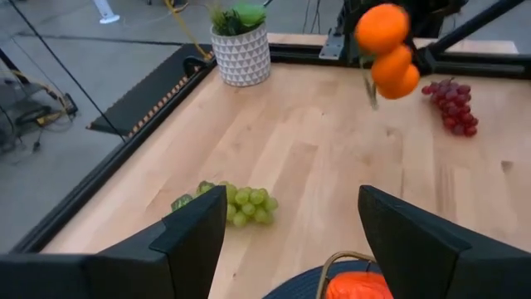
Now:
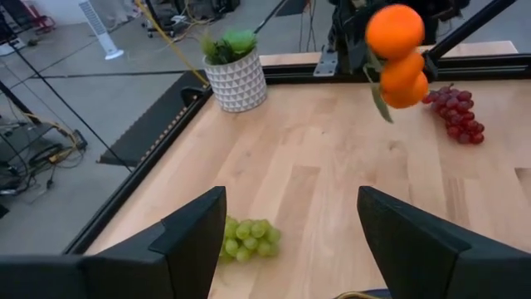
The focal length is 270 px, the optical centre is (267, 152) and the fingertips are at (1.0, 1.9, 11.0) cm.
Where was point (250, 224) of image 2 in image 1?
[249, 191]
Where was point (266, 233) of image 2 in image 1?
[264, 201]
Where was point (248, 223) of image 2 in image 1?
[247, 190]
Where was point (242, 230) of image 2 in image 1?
[241, 196]
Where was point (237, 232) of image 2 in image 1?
[236, 198]
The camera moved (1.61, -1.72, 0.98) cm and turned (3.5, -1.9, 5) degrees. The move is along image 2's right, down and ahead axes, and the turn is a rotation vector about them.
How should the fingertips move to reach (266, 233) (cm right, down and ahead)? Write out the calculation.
In image 1: (264, 201)
Lens distortion: small
Without the rotation = (264, 201) rotated by (-3.5, 1.9, -5) degrees = (278, 218)
Shift in y = 218 − 233 = -15 px
Pixels from centre = 218 − 152 = 66 px
Depth = (focal length × move down − pixels from centre × move ahead) ÷ shift = (270 × (-1.72) − 66 × 0.98) ÷ (-15) = (-464.4 − 64.68) ÷ (-15) = -529.08 ÷ (-15) = 35.3 cm
Right of the camera = (x − centre x) × depth ÷ focal length = (266 − 267) × 35.3 ÷ 270 = -0.1 cm
Down from the camera = (y − centre y) × depth ÷ focal length = (233 − 152) × 35.3 ÷ 270 = 10.6 cm
Offset = (right, down, depth) − fingertips = (-0.1, 10.6, 35.3) − (1.0, 1.9, 11.0) = (-1.1, 8.7, 24.3) cm
Would closing now pinch that exact spot? no
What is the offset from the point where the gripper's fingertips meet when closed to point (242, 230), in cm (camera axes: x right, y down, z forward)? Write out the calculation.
In image 1: (241, 196)
Lens distortion: small
Without the rotation = (241, 196) rotated by (-3.5, 1.9, -5) degrees = (254, 215)
Shift in y = 215 − 230 = -15 px
Pixels from centre = 215 − 152 = 63 px
Depth = (focal length × move down − pixels from centre × move ahead) ÷ shift = (270 × (-1.72) − 63 × 0.98) ÷ (-15) = (-464.4 − 61.74) ÷ (-15) = -526.14 ÷ (-15) = 35.1 cm
Right of the camera = (x − centre x) × depth ÷ focal length = (242 − 267) × 35.1 ÷ 270 = -3.2 cm
Down from the camera = (y − centre y) × depth ÷ focal length = (230 − 152) × 35.1 ÷ 270 = 10.1 cm
Offset = (right, down, depth) − fingertips = (-3.2, 10.1, 35.1) − (1.0, 1.9, 11.0) = (-4.2, 8.2, 24.1) cm
Would closing now pinch that exact spot? no
